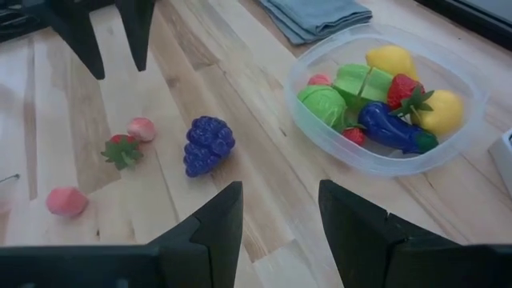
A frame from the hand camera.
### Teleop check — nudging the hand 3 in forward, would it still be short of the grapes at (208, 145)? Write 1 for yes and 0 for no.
1

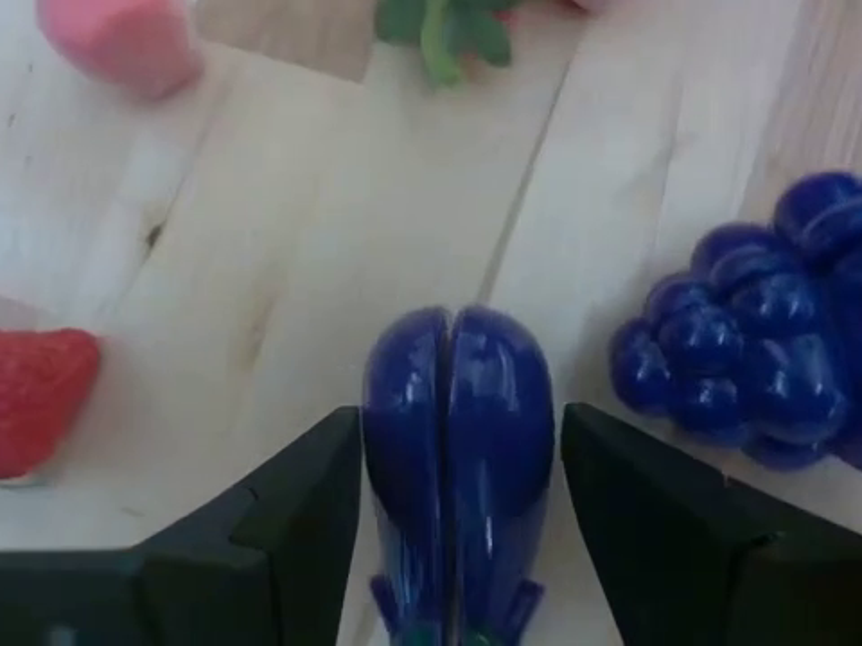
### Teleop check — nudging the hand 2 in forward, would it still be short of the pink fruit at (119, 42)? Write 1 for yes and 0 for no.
0

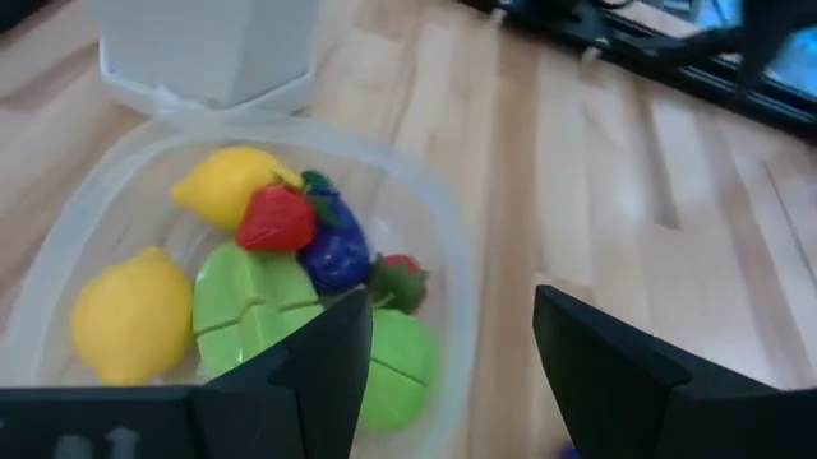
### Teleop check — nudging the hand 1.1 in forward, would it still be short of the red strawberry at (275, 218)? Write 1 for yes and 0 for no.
1

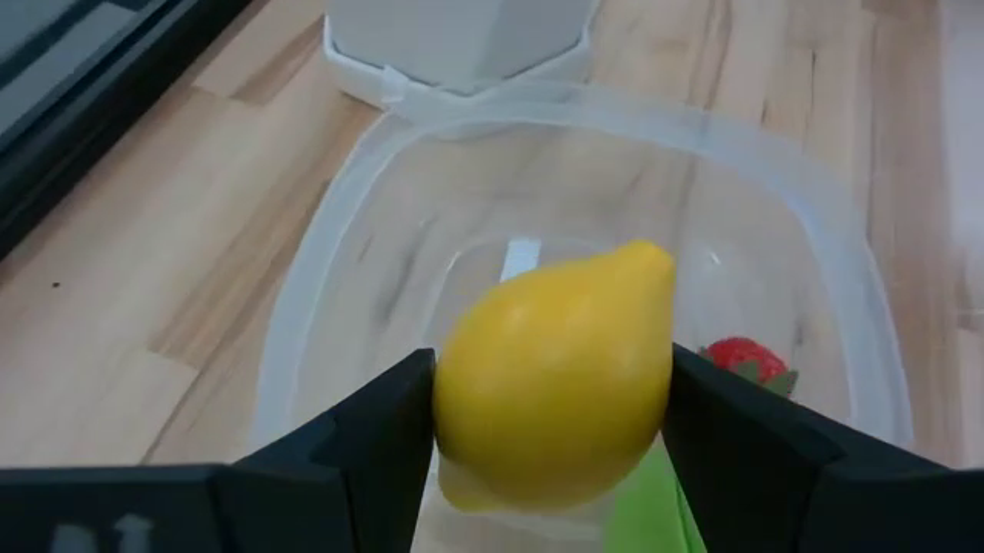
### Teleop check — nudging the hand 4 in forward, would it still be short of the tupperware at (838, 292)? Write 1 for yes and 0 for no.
0

